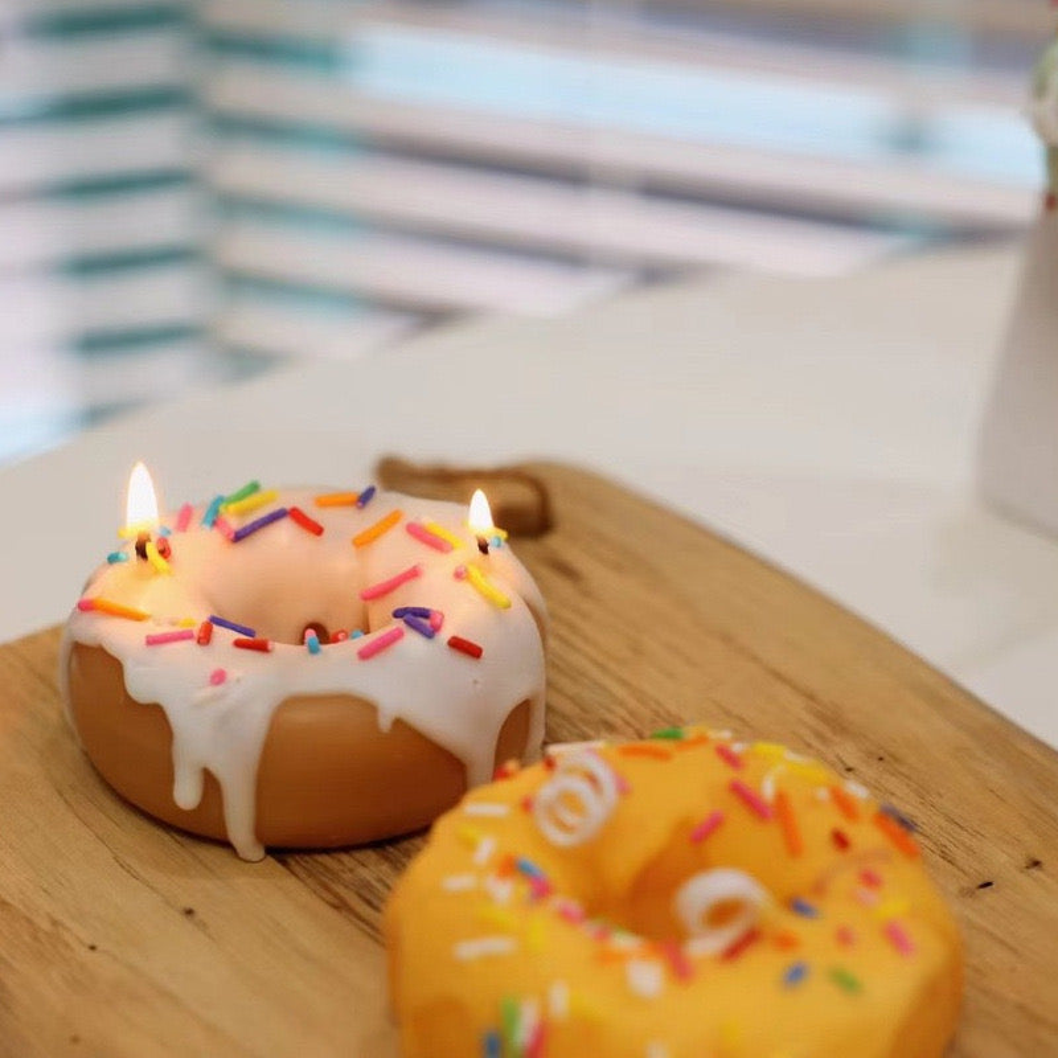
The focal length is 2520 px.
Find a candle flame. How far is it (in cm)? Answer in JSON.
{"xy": [140, 500], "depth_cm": 48.4}
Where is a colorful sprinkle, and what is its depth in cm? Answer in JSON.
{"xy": [111, 609], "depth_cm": 46.3}
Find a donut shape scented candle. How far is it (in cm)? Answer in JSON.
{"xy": [306, 664], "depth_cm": 45.1}
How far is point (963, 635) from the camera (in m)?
0.543
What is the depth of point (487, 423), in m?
0.643
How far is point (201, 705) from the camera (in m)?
0.446
